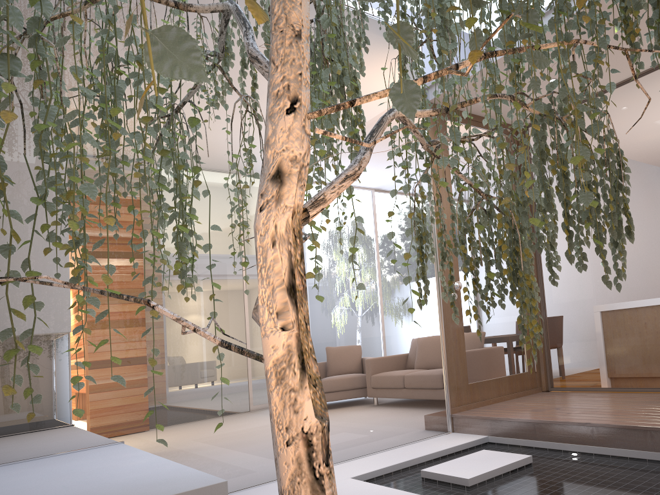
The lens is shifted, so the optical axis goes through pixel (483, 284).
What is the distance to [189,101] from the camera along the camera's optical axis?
160cm

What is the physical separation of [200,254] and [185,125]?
74 centimetres

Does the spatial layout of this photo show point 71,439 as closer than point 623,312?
Yes

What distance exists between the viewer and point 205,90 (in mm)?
1632

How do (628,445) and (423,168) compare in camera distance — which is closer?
(628,445)

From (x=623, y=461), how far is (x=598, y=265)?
74.7 inches

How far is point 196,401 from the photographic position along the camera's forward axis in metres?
2.92

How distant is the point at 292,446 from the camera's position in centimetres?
89

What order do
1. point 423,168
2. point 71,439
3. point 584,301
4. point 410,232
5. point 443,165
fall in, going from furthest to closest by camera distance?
1. point 584,301
2. point 423,168
3. point 71,439
4. point 410,232
5. point 443,165

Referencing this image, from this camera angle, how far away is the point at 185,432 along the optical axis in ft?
9.40

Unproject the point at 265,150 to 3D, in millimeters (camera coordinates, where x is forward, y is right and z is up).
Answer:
(956, -388, 236)

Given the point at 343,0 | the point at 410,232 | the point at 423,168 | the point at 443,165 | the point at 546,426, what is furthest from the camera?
the point at 423,168

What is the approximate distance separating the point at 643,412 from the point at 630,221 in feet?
7.21

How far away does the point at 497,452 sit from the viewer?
329 cm

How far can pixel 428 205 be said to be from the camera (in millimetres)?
4211

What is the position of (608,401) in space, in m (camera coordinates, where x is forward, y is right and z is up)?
(3.93, 0.93, -0.85)

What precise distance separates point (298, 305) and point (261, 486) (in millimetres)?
2599

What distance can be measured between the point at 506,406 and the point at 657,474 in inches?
66.2

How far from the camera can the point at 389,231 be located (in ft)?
12.9

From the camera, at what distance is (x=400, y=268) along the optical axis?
13.0ft

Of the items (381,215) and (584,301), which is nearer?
(381,215)

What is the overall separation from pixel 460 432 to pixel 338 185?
3.27 metres

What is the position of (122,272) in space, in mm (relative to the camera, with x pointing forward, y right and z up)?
(2756, -1831, 57)
